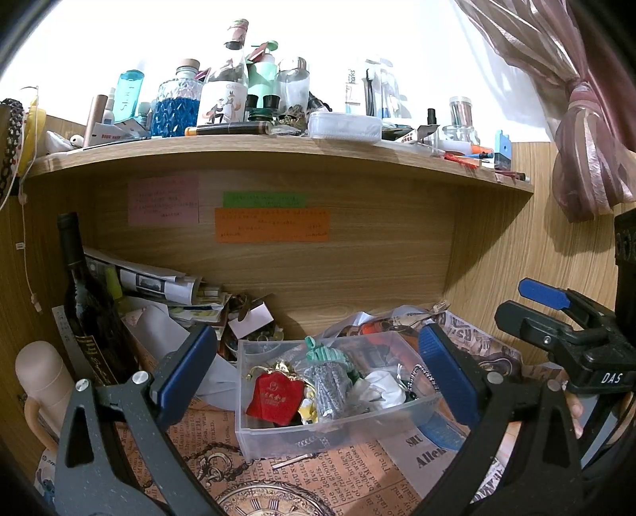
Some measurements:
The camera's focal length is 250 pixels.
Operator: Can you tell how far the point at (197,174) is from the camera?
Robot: 36.2 cm from the camera.
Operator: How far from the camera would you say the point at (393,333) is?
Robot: Approximately 38.1 cm.
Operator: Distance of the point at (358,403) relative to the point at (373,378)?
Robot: About 5.2 cm, straight-line.
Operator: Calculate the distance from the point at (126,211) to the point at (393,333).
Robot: It comes to 52.1 cm.
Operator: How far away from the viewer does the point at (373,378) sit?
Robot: About 28.7 cm from the camera.
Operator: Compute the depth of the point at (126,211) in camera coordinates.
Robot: Close to 33.9 cm.
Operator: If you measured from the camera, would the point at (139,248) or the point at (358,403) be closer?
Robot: The point at (358,403) is closest.
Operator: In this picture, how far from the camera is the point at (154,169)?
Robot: Depth: 30.1 cm.
